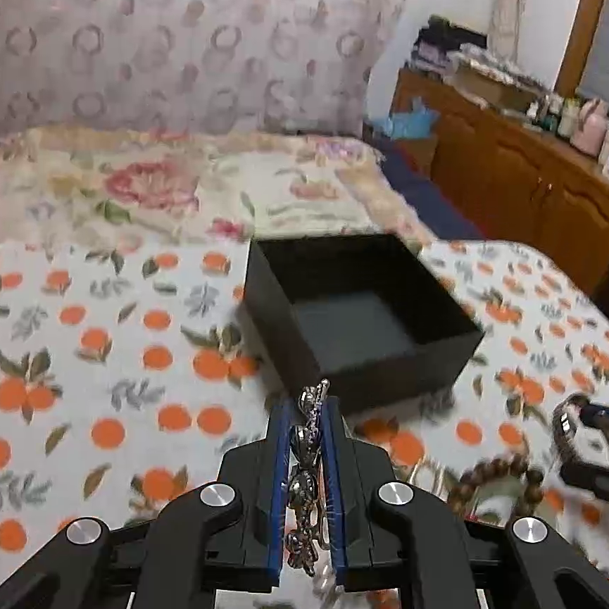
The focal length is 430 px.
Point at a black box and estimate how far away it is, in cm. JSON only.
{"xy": [350, 310], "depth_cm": 35.5}
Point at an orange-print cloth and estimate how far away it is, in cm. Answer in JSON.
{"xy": [77, 381], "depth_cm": 25.0}
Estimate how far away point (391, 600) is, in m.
0.18
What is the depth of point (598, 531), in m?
0.23
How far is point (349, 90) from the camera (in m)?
2.07
